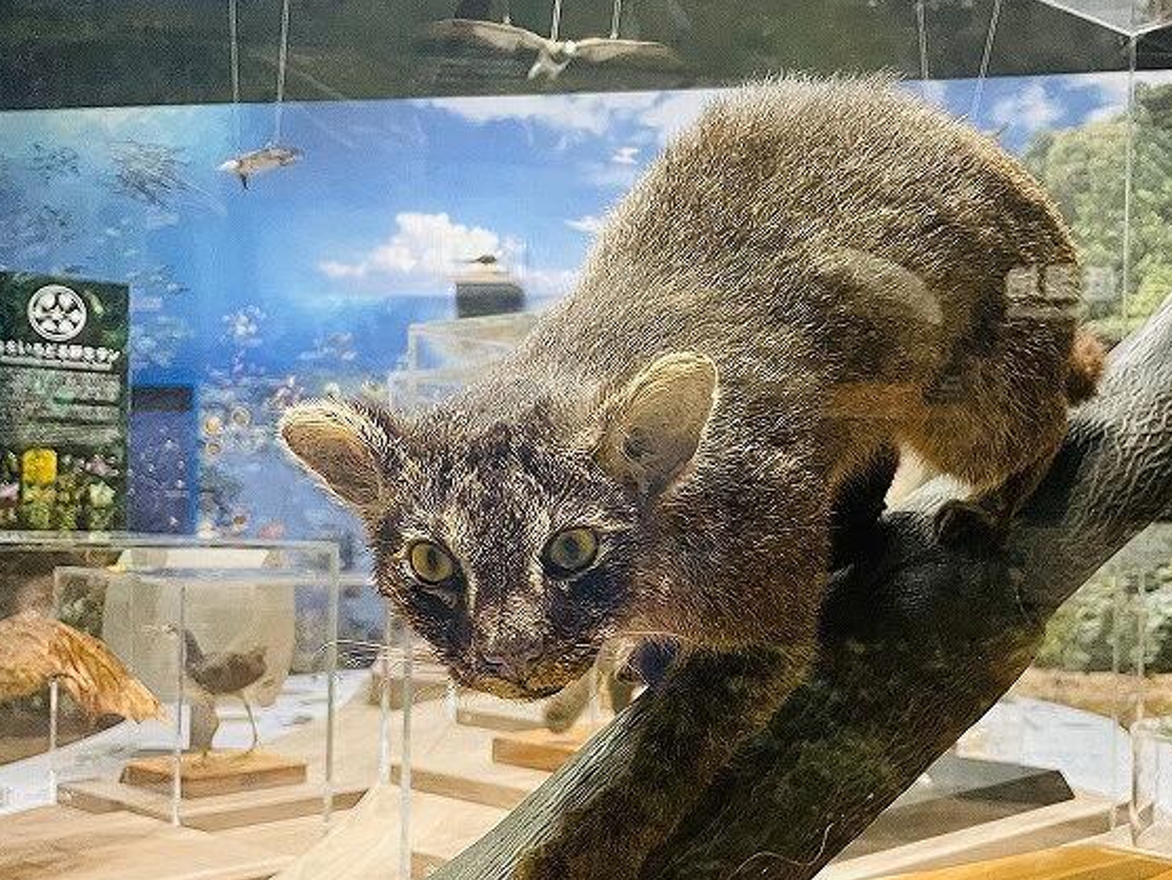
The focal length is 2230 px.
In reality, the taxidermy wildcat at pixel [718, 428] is 18.9 cm wide.
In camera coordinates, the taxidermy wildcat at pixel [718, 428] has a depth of 108.8 cm.
